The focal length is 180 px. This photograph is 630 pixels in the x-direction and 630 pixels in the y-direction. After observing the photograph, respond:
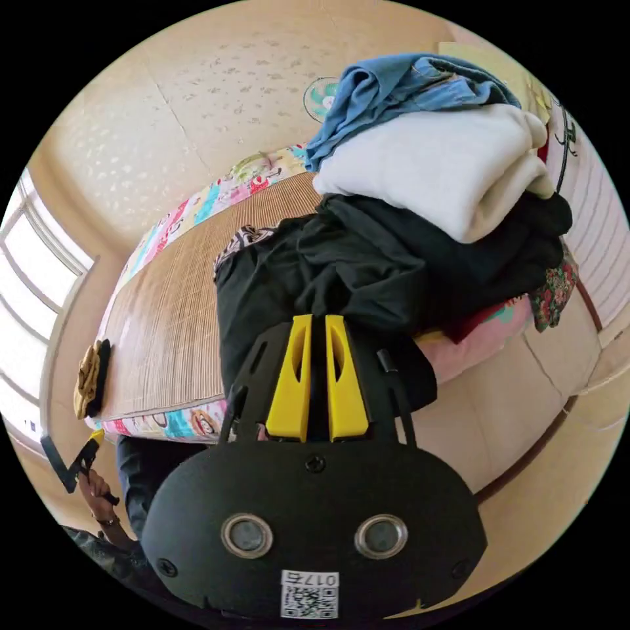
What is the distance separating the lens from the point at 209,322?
1.508ft

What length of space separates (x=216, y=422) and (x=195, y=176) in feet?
6.313

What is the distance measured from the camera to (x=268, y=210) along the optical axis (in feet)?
2.144

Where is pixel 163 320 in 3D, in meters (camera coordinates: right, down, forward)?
(-0.541, -0.008, 0.534)

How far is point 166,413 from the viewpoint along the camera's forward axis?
0.365m

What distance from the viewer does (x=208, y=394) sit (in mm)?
362

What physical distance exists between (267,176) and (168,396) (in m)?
1.184

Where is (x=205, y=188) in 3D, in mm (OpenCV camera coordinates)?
(-986, -1216, 1227)

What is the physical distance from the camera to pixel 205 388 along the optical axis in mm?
371

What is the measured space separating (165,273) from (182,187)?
1.235 m

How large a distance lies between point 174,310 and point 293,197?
63.2cm

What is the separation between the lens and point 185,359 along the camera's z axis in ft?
1.402

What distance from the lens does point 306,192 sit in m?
0.644

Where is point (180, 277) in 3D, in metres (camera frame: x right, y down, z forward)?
(-0.550, -0.187, 0.626)

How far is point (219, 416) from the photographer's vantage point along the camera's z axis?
0.334m

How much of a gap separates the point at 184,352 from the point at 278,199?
68.8 centimetres

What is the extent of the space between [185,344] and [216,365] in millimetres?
159

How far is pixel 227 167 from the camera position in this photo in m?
1.162
